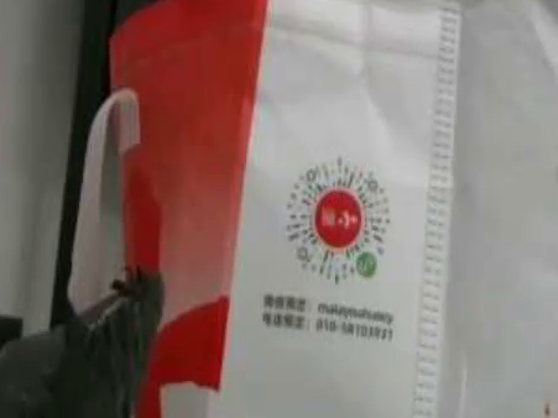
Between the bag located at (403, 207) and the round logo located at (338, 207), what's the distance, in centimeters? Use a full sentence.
The straight-line distance between the bag located at (403, 207) and the round logo located at (338, 207) is 3.0 cm.
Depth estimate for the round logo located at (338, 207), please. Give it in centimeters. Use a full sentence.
The distance from the camera to the round logo located at (338, 207) is 27.6 cm.
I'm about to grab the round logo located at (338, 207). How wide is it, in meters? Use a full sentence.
Width-wise, the round logo located at (338, 207) comes in at 0.046 m.
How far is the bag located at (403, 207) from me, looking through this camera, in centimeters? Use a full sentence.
In camera coordinates, the bag located at (403, 207) has a depth of 27.8 cm.
